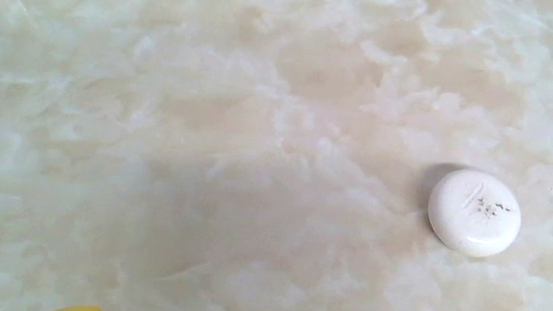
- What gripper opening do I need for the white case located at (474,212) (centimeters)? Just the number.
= 4.9
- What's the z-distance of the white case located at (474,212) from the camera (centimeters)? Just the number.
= 22.2
